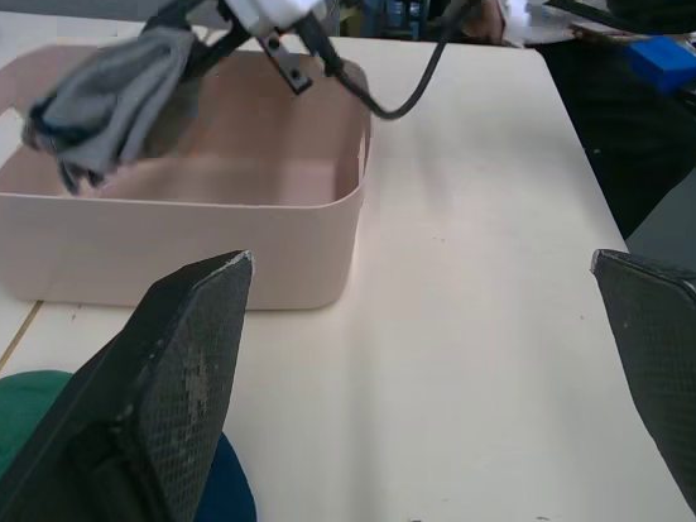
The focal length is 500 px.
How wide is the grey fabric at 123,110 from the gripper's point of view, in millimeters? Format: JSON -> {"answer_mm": 54}
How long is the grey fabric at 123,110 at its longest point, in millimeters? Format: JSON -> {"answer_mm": 79}
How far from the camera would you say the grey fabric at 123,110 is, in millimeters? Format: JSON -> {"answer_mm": 236}
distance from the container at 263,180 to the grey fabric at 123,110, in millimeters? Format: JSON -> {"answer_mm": 162}
